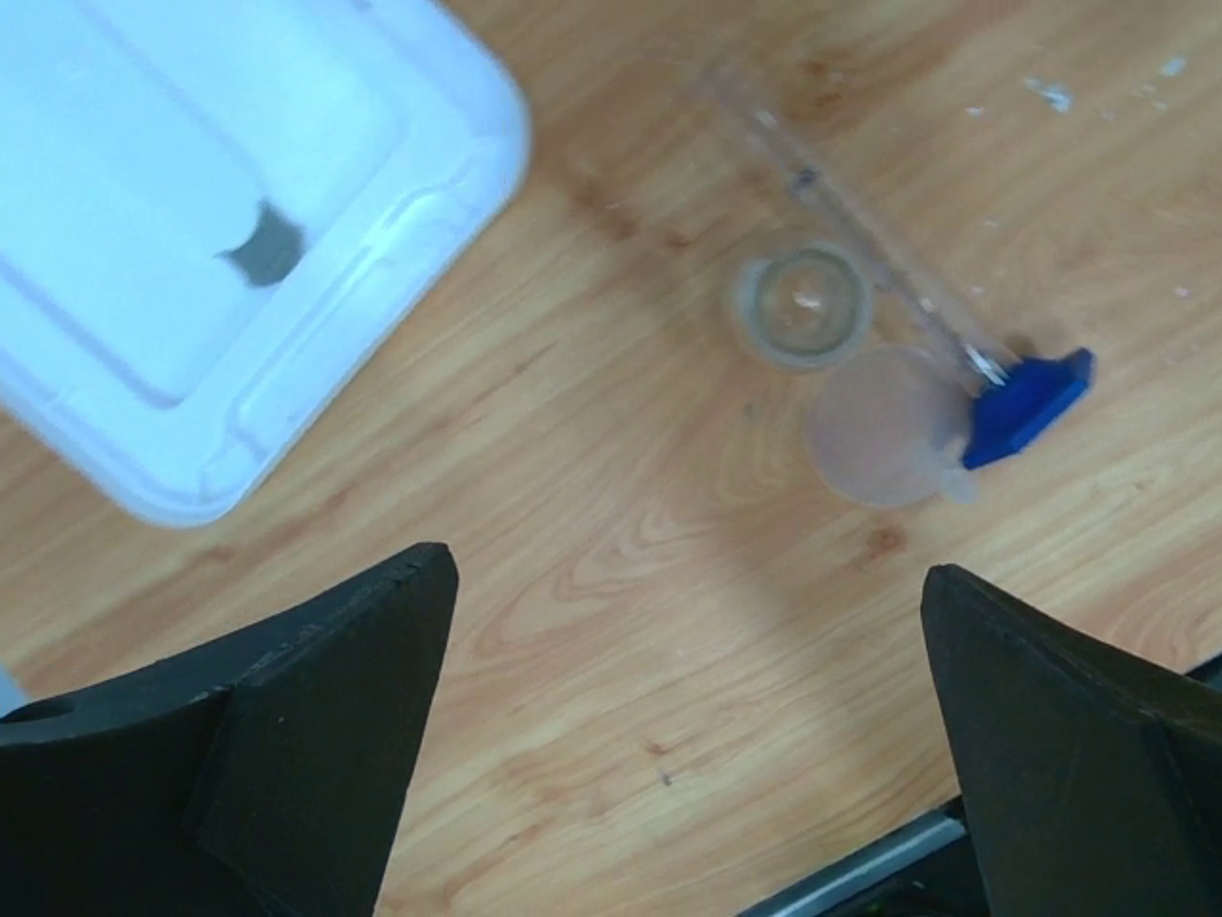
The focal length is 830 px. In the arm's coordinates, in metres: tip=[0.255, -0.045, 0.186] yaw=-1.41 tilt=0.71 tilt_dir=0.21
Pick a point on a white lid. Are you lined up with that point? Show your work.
White lid: pixel (109, 134)
Spot straight below the gripper: (709, 440)
Offset right in the picture ≈ -0.222 m
Offset up in the picture ≈ 0.110 m
Picture right, in the arm's axes = (cos(yaw), sin(yaw)) = (cos(-1.41), sin(-1.41)) = (0.160, -0.987)
Picture up, in the arm's axes = (-sin(yaw), cos(yaw)) = (0.987, 0.160)
Move = offset right × picture right + offset up × picture up = -0.222 × (0.160, -0.987) + 0.110 × (0.987, 0.160) = (0.073, 0.237) m
New position = tip + move = (0.255, -0.045) + (0.073, 0.237) = (0.328, 0.192) m
Distance to move = √(0.073² + 0.237²) = 0.248 m
Lined up (within 0.02 m)? 0.248 ≥ 0.02, so no
